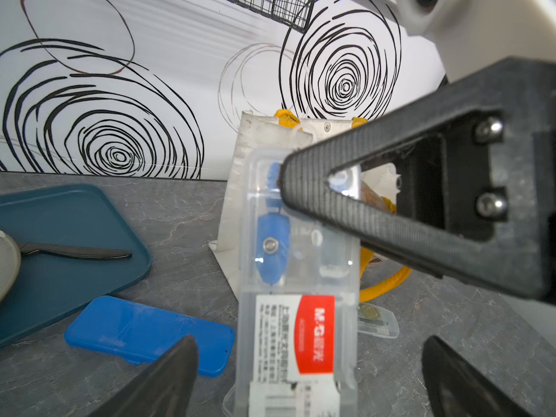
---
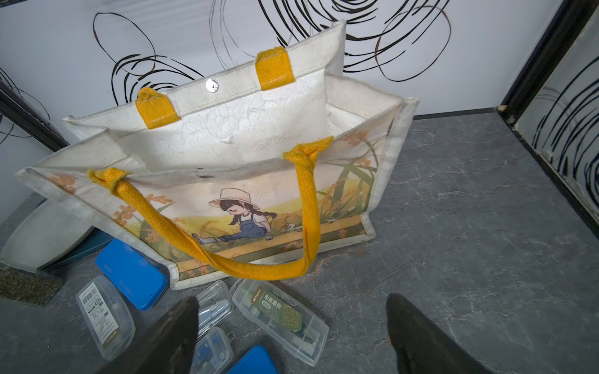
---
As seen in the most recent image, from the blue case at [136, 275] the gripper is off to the right.
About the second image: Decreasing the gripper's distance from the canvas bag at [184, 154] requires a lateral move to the left.
